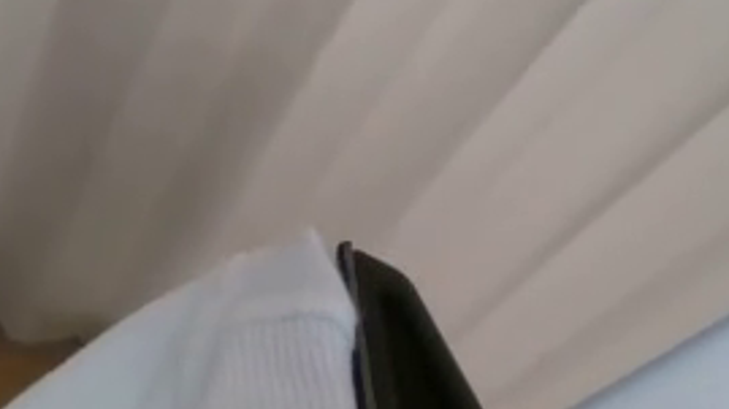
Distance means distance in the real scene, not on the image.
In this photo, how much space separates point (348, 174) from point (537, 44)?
26.8cm

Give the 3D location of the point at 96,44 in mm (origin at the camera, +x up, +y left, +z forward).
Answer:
(174, 294, 963)

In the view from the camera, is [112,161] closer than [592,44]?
No

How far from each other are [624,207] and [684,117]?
0.423ft

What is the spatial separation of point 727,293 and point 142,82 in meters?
0.74

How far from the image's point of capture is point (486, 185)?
3.386ft

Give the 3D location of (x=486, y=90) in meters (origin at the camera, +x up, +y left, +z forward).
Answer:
(0.113, -0.121, 0.939)

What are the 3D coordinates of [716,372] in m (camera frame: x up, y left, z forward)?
(-0.213, -0.438, 1.136)

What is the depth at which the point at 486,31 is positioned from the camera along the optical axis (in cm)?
89.0

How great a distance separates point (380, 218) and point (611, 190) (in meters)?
0.26

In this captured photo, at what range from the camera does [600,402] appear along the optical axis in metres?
1.30

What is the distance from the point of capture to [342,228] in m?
1.11

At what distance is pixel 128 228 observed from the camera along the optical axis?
1.19 m

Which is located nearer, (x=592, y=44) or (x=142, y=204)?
(x=592, y=44)

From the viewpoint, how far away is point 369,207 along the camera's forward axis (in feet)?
3.55

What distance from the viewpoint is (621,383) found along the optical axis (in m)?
1.28

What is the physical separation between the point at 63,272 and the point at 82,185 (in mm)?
201

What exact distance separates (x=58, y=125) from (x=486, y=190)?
0.52 meters

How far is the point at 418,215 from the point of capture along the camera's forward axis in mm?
1083

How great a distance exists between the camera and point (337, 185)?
1064mm
